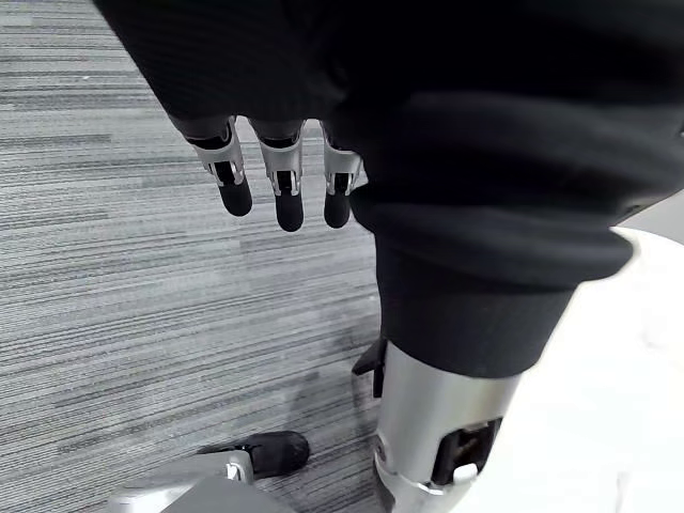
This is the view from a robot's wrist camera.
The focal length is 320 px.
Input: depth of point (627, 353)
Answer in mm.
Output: 388
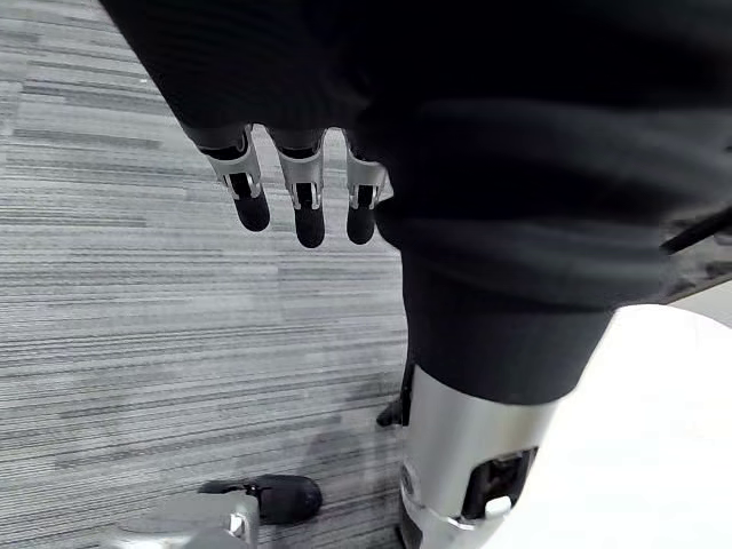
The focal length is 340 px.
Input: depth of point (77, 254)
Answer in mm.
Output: 613
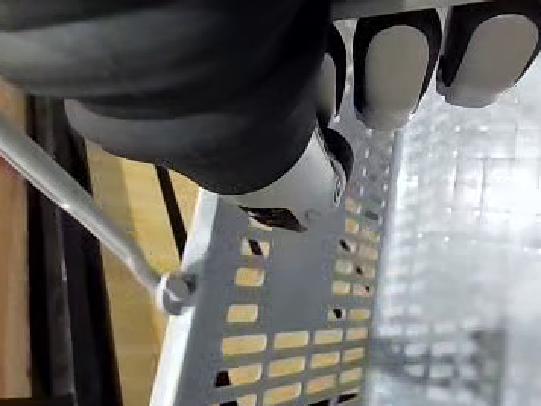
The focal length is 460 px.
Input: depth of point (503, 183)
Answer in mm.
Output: 296
